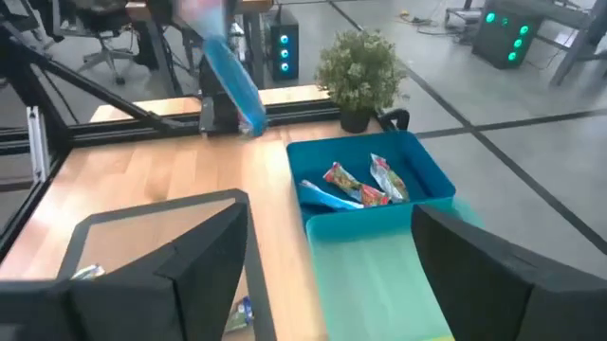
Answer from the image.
Give me the side offset to the teal bin @ <377, 301>, measured from the fingertips. (Unit: centimeters)
right: 9.2 cm
In the image seen by the wrist camera, must the arm shift upward or downward to aim at the teal bin @ <377, 301>?
down
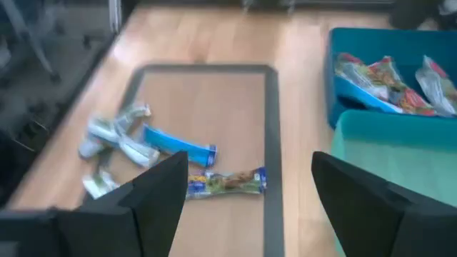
Give me the side offset to the blue bin @ <368, 43>, measured from the fingertips. (Unit: centimeters)
right: 23.9 cm
In the image seen by the wrist camera, must the arm shift upward or downward to aim at the blue bin @ <368, 43>?
up
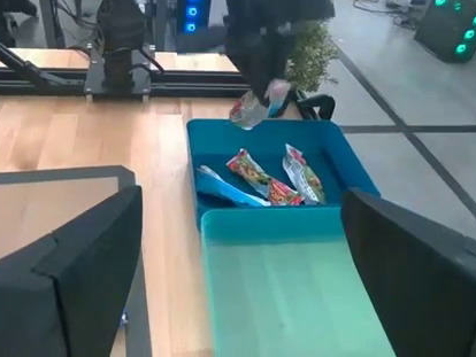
Give me the side offset to the teal bin @ <290, 301>, measured from the fingertips. (Unit: centimeters)
right: 9.3 cm
In the image seen by the wrist camera, must the arm shift upward or downward to aim at the teal bin @ <290, 301>?
down
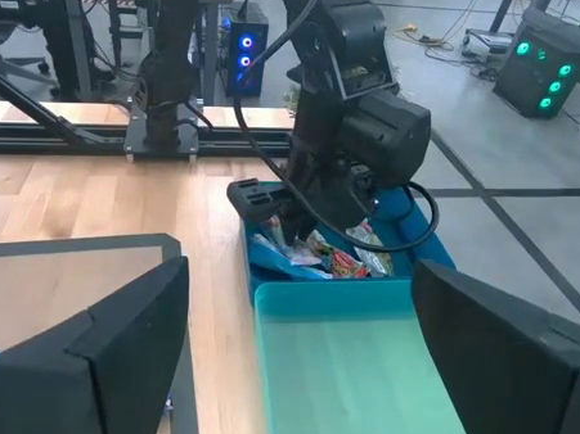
Give me the side offset to the teal bin @ <354, 388>, measured from the fingertips. (Unit: centimeters)
right: 9.2 cm
In the image seen by the wrist camera, must the arm shift upward or downward to aim at the teal bin @ <354, 388>?
down
